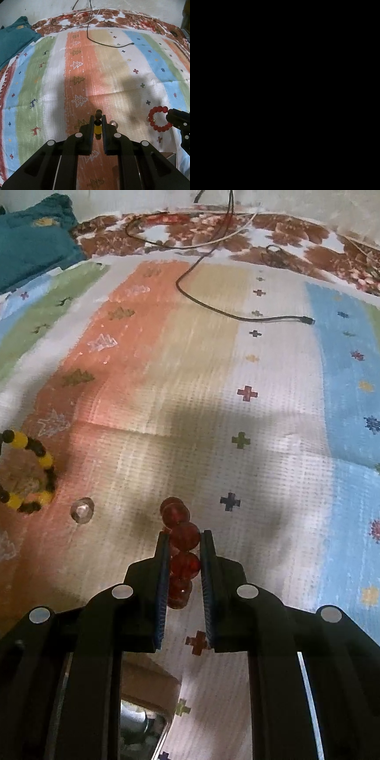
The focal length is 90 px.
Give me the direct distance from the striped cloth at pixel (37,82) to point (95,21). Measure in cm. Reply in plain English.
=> Straight-line distance, the striped cloth at pixel (37,82) to point (95,21): 53.4 centimetres.
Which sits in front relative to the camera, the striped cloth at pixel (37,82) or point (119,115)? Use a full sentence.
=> The nearer to the camera, of the striped cloth at pixel (37,82) and point (119,115), is point (119,115).
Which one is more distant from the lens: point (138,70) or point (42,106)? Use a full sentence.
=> Of the two, point (138,70) and point (42,106), the farther is point (138,70).
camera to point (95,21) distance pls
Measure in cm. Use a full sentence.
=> The camera is separated from point (95,21) by 46.1 centimetres.
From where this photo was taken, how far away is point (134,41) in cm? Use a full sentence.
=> The depth at point (134,41) is 36.4 centimetres.
